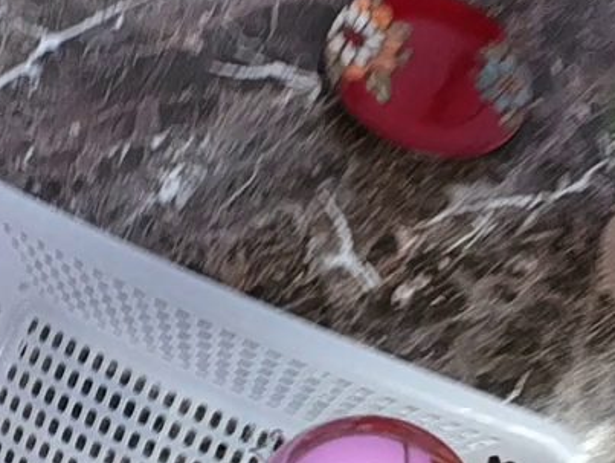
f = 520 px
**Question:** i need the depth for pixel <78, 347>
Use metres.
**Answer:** About 0.283 metres.

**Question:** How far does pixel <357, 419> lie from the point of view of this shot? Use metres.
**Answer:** Its depth is about 0.091 metres.

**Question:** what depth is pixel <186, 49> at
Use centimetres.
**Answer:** Estimated at 36.0 centimetres.

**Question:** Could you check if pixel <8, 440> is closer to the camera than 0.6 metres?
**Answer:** yes

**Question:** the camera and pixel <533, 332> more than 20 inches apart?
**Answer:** no

